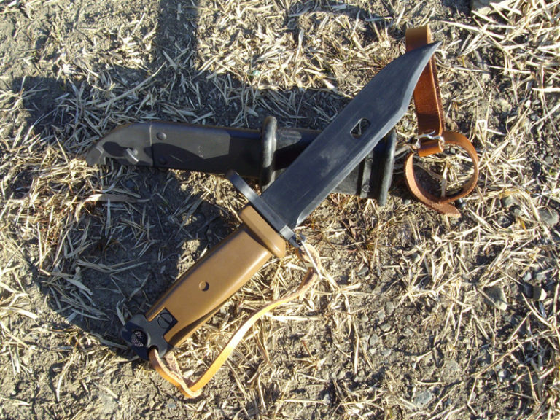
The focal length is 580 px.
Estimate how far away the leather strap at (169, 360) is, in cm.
35.8
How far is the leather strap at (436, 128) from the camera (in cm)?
38.5
